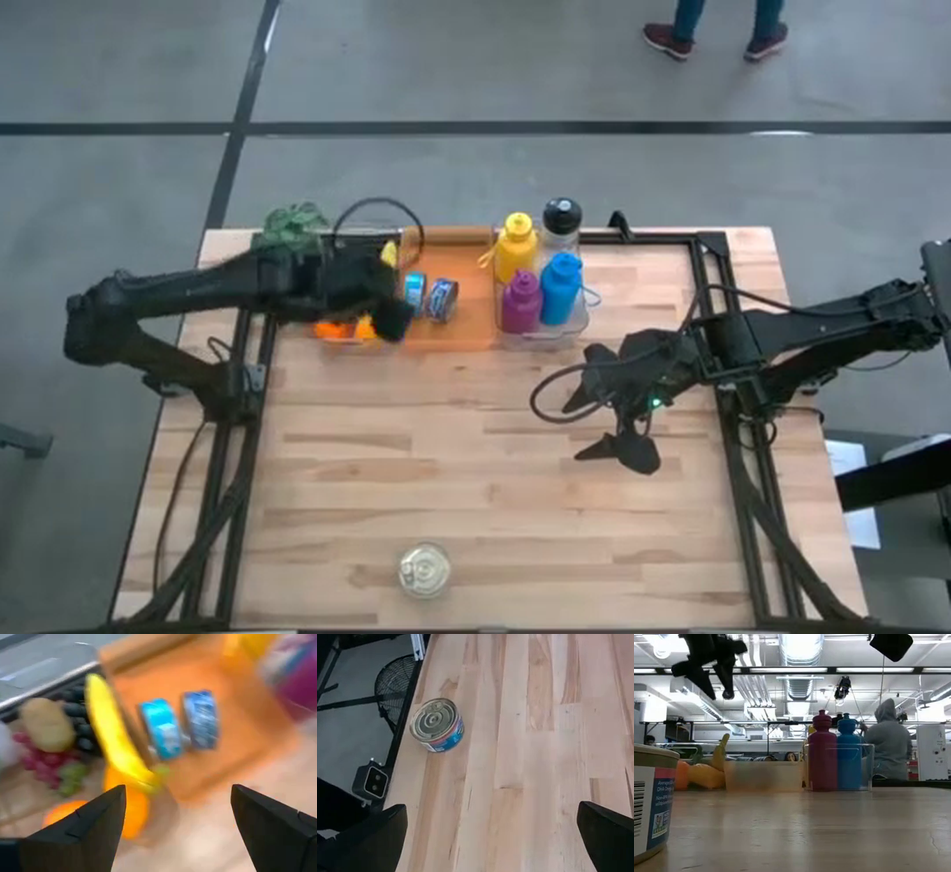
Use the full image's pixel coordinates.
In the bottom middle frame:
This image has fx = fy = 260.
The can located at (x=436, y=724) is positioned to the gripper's left.
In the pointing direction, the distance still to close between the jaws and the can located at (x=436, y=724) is 32.0 cm.
